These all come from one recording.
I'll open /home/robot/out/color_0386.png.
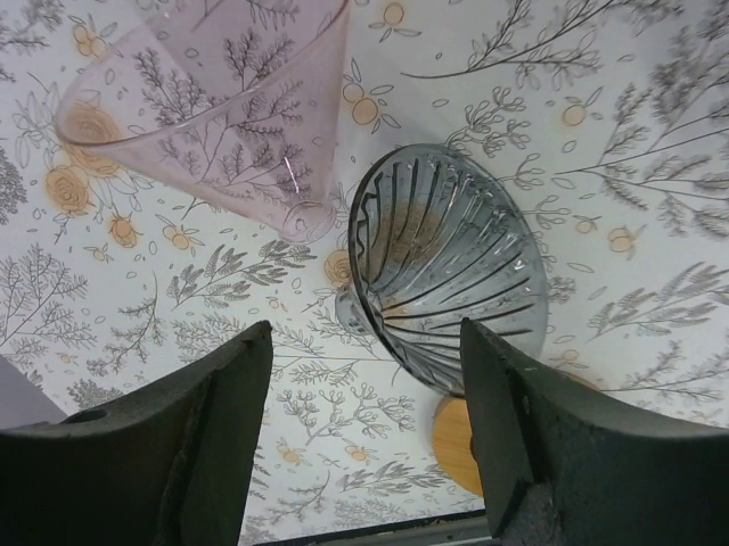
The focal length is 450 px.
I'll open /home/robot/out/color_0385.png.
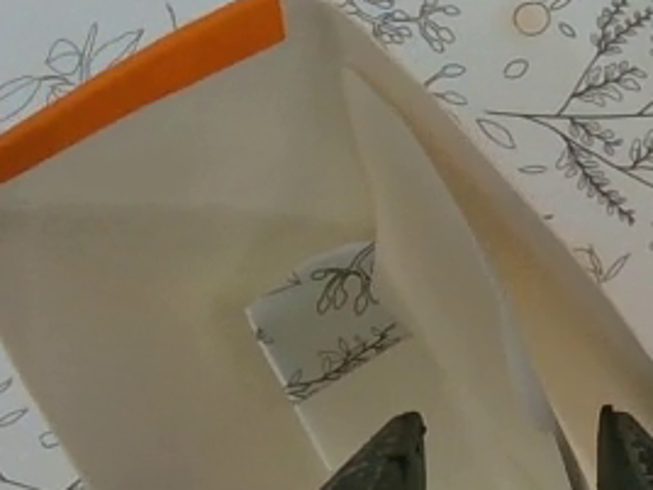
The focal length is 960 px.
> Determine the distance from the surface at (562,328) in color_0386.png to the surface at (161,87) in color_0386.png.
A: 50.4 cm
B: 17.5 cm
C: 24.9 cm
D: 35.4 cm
C: 24.9 cm
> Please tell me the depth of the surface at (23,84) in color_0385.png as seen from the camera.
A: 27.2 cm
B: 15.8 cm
A: 27.2 cm
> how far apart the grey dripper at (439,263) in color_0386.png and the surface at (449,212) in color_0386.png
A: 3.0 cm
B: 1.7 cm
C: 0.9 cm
A: 3.0 cm
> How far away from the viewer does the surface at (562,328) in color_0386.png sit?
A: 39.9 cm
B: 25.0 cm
B: 25.0 cm
